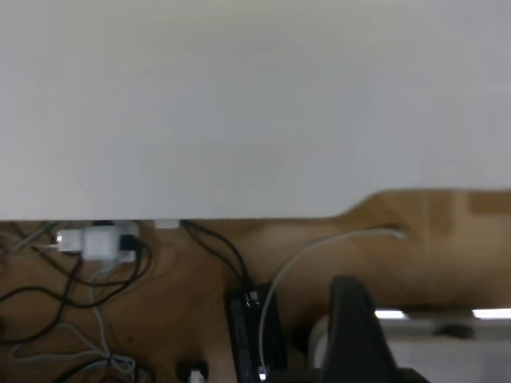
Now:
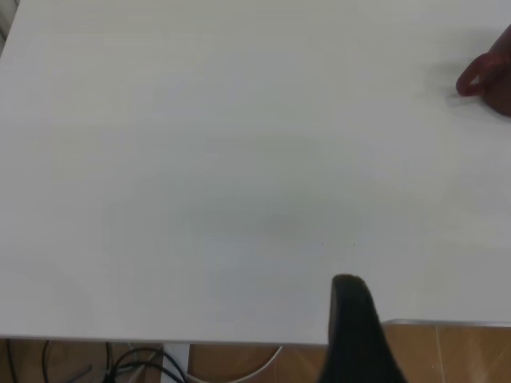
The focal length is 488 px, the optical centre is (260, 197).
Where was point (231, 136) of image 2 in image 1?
out of view
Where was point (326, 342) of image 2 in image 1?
[316, 215]
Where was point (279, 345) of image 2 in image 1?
[268, 219]
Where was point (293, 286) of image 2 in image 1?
[281, 158]
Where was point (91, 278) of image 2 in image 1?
[56, 156]
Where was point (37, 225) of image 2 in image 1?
out of view
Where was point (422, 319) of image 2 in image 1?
[419, 187]
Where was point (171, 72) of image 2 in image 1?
out of view
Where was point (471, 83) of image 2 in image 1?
out of view
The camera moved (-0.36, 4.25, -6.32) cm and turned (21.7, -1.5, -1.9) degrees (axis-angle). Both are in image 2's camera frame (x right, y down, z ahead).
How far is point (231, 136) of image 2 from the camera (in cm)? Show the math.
Match in image 1: out of view, so can't triangulate
Depth ≈ 55.9 cm
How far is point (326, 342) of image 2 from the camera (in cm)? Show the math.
Match in image 1: (316, 215)
Lens distortion: small
Without the rotation = (316, 215) rotated by (-21.7, 1.5, 1.9) degrees = (331, 415)
Disparity in y = 415 − 342 = 73 px
Pixels from centre = 415 − 197 = 218 px
Depth = (focal length × move down − pixels from centre × move ahead) ÷ disparity = (488 × 4.25 − 218 × (-6.32)) ÷ 73 = (2074 − (-1377.76)) ÷ 73 = 3451.76 ÷ 73 = 47.3 cm
